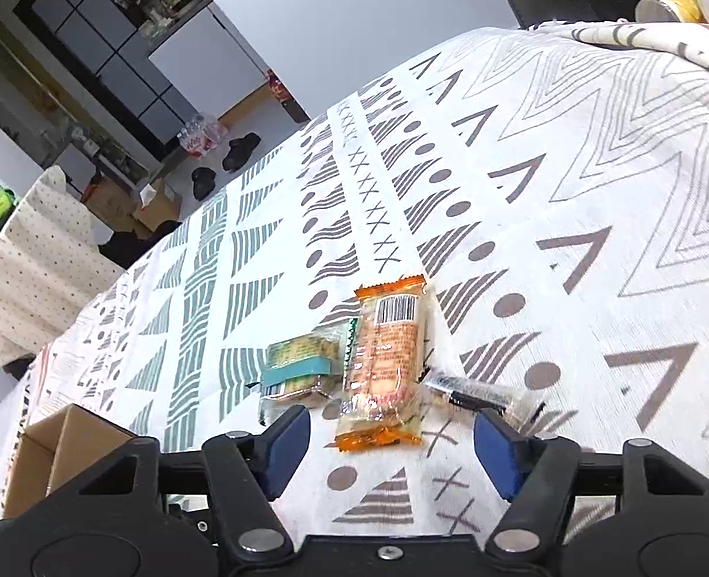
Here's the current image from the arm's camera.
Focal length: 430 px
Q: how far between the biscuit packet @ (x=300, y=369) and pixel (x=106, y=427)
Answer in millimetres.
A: 173 mm.
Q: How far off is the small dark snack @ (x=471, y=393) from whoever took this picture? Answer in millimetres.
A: 189 mm.
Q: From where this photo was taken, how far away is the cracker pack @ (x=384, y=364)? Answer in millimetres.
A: 230 mm.
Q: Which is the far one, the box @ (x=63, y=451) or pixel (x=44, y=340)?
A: Pixel (x=44, y=340).
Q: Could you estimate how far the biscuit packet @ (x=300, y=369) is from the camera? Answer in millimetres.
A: 268 mm.
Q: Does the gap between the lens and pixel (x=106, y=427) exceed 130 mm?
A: Yes.
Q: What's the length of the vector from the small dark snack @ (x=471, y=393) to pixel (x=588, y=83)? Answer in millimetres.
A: 225 mm.
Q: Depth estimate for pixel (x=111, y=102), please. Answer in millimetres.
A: 2763 mm.
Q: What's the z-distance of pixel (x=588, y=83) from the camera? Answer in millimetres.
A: 244 mm.
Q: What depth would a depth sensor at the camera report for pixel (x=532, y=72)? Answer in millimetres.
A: 301 mm.
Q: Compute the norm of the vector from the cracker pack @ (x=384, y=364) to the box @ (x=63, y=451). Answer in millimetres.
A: 243 mm.
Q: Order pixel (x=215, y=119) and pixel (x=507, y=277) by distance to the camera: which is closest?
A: Pixel (x=507, y=277).
